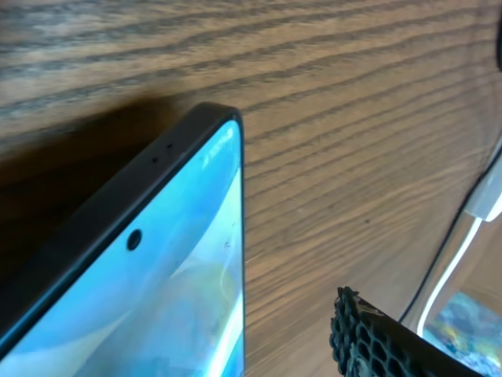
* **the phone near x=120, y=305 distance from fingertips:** 0.04 metres.
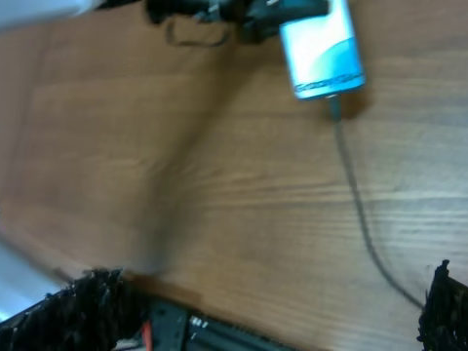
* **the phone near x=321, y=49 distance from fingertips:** 0.31 metres.
